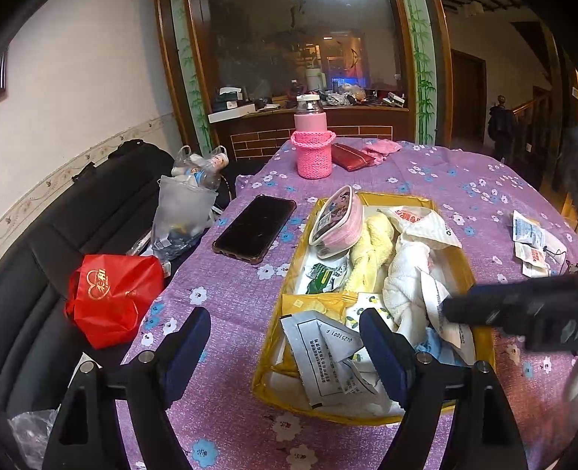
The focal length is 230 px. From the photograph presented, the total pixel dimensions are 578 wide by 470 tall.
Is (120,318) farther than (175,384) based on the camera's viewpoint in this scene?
Yes

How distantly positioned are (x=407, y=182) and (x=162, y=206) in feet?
2.803

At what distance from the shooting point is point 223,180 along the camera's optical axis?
3.901ft

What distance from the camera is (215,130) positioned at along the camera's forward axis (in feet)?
4.365

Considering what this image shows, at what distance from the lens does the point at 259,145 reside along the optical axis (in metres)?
1.322

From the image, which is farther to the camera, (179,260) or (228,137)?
(228,137)

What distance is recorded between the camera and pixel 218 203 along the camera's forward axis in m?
1.110

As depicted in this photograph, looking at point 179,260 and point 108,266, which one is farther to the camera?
point 179,260

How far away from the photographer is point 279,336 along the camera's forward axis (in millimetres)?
186

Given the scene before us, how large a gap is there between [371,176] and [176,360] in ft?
1.657

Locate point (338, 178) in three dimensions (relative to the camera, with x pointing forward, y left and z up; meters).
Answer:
(0.487, -0.109, 0.124)

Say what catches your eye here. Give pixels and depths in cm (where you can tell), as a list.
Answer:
- purple flowered tablecloth (229, 289): 26.0 cm
- yellow tray (458, 259): 20.5 cm
- black sofa (46, 251)

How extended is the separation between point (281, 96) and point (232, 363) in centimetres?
143.7

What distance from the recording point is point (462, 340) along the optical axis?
0.115 metres

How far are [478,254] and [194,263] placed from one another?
41.4cm

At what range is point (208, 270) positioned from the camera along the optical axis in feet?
0.939

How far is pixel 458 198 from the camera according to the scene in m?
0.379

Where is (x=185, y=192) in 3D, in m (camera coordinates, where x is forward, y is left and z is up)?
(0.821, 0.401, 0.171)
